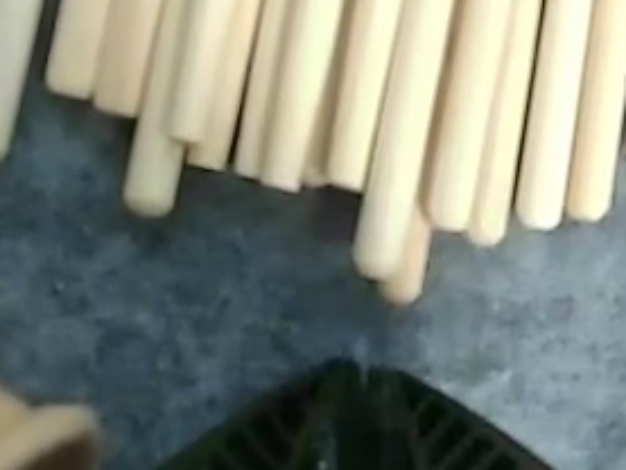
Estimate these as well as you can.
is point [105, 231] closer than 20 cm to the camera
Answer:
Yes.
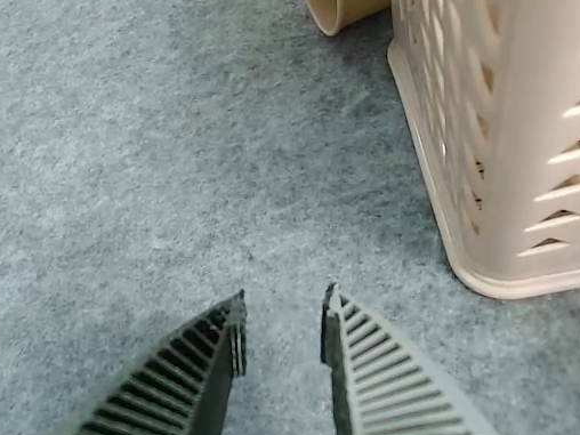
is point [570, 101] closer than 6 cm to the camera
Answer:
No.
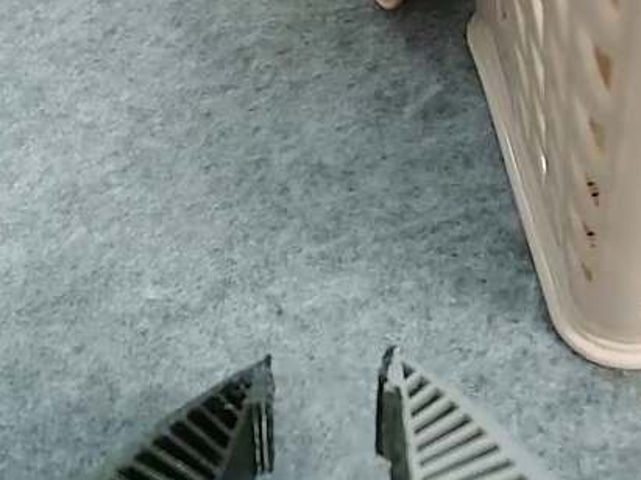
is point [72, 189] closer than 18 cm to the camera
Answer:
No.
